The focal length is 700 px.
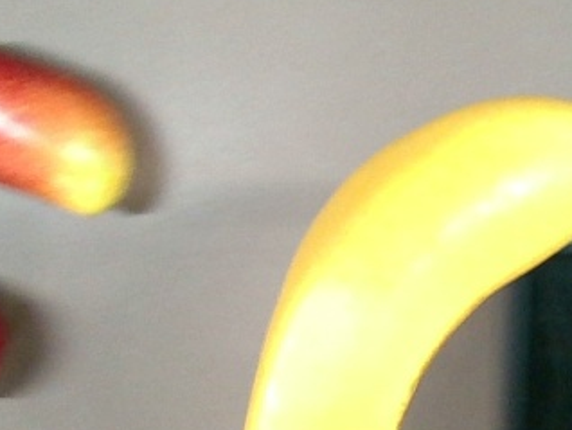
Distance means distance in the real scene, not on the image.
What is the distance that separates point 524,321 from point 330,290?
0.795 feet

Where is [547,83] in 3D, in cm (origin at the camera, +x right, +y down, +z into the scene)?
(12.7, -6.4, 33.5)

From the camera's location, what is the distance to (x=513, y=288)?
1.127 ft

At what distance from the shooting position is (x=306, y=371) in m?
0.131

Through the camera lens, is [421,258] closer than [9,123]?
Yes

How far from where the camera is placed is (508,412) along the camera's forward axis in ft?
1.138

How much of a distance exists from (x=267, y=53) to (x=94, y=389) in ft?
0.683

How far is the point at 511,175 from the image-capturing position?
0.427 feet

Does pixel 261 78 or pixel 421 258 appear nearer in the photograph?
pixel 421 258

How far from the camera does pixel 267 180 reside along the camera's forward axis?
14.48 inches

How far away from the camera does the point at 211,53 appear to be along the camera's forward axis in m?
0.370

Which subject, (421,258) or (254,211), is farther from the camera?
(254,211)

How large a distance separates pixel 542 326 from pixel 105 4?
278 millimetres

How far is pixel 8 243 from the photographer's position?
1.320 feet

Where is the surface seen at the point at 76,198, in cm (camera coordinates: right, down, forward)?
(-10.0, -0.7, 34.8)

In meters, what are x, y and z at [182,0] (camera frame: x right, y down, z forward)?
(-0.051, -0.107, 0.371)

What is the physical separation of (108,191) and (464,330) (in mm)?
191

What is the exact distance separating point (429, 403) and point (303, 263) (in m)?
0.245

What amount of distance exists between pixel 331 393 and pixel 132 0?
298 millimetres

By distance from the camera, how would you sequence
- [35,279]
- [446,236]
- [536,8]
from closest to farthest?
[446,236] < [536,8] < [35,279]

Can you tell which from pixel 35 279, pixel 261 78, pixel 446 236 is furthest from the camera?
pixel 35 279

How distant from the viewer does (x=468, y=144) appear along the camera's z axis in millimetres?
134

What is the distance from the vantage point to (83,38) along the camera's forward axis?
384 mm
